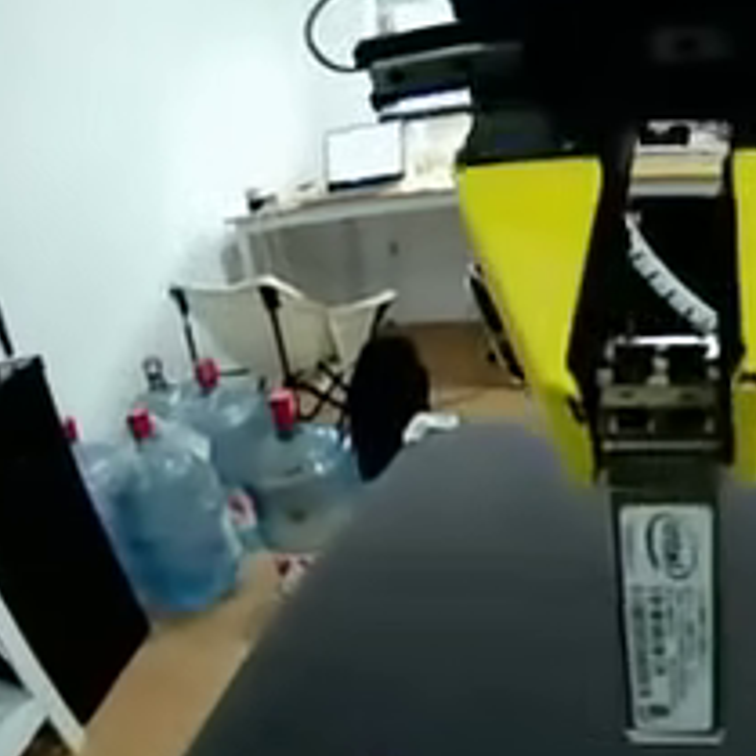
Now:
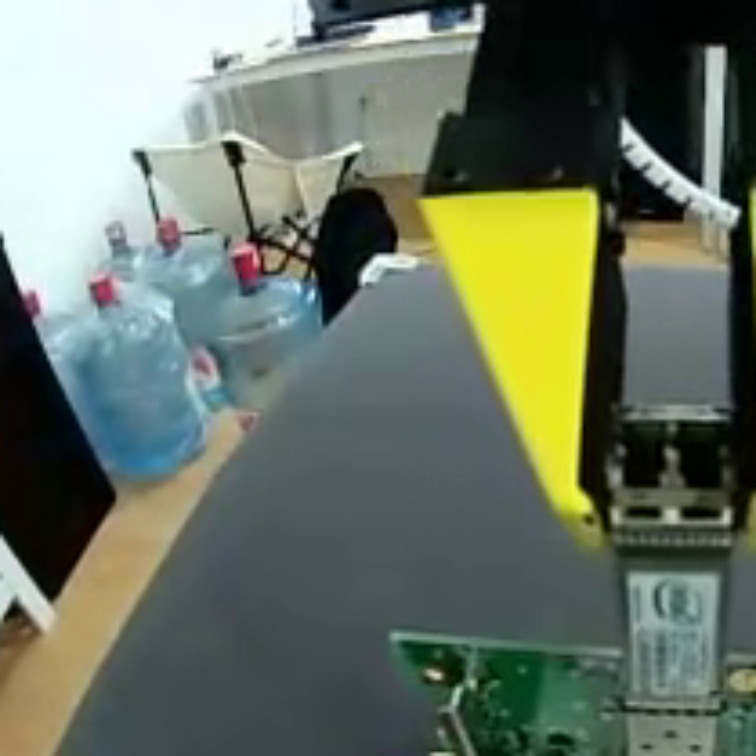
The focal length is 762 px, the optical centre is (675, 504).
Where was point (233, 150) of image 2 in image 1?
[268, 293]
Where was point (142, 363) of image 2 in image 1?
[179, 500]
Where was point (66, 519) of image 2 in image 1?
[100, 645]
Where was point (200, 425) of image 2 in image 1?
[236, 564]
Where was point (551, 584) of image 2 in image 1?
[602, 734]
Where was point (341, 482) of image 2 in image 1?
[395, 634]
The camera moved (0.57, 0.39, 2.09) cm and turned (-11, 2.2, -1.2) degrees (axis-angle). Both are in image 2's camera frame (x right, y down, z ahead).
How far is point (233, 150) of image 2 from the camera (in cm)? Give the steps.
Match in image 1: (268, 293)
Lens distortion: too large to triangulate
Depth ≈ 143.9 cm
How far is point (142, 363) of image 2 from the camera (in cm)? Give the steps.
Match in image 1: (179, 500)
Lens distortion: too large to triangulate
Depth ≈ 132.6 cm
